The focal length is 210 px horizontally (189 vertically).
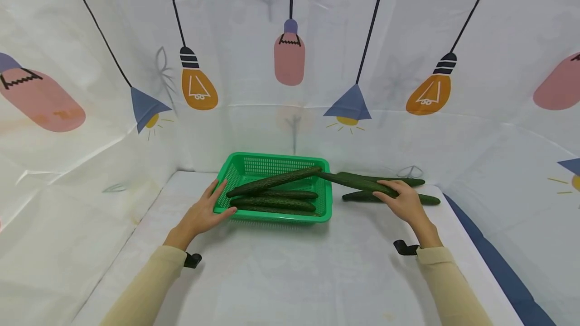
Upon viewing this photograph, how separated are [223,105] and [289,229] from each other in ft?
1.467

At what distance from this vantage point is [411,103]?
0.565 meters

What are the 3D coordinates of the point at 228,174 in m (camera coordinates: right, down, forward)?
(-0.206, 0.040, 0.690)

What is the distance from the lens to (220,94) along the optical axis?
560mm

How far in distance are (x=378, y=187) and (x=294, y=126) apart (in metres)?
0.315

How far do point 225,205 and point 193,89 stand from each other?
14.95 inches

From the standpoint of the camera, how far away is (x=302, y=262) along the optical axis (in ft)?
1.822

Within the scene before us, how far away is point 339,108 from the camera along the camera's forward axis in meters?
0.588

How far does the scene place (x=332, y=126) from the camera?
0.634 metres

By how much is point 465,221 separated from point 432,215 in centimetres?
11.3

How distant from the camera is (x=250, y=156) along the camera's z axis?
2.430 ft

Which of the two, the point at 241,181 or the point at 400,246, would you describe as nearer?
the point at 400,246

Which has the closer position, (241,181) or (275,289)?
(275,289)

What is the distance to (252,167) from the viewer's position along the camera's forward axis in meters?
0.775

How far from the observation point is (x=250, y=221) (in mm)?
635

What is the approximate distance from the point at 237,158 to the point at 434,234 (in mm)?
606

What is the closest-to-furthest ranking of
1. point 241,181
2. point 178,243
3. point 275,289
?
point 178,243 < point 275,289 < point 241,181

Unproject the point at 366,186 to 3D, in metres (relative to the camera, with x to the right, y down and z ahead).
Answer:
(0.212, 0.071, 0.579)

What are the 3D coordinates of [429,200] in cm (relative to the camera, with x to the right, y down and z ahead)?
(46.4, 13.7, 69.3)

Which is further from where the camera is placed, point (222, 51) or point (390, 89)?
point (390, 89)

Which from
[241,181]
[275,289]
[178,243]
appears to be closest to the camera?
[178,243]

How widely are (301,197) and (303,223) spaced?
92mm

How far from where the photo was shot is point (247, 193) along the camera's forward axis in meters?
0.661
